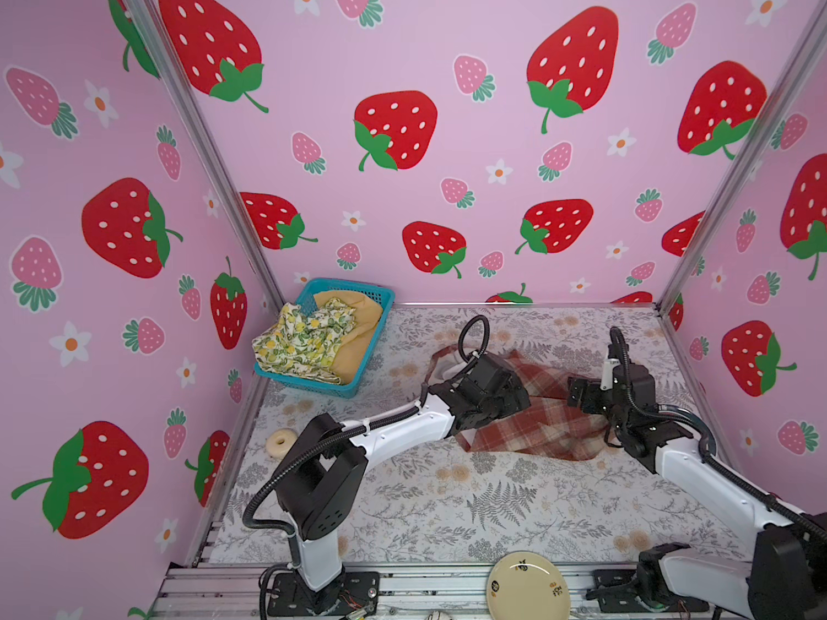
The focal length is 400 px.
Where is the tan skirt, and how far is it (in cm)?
(351, 358), 109.5 cm
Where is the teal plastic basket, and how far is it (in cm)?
(349, 388), 94.1 cm
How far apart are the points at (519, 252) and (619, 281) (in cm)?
33.7
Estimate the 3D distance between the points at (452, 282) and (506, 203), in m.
0.281
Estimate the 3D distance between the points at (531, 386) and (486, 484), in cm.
25.8
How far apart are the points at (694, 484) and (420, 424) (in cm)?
38.3
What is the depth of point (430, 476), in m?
0.907
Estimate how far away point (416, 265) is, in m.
1.170
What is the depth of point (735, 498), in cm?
48.7
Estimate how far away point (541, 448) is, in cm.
93.1
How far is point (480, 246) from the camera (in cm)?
112.1
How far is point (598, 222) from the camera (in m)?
1.070
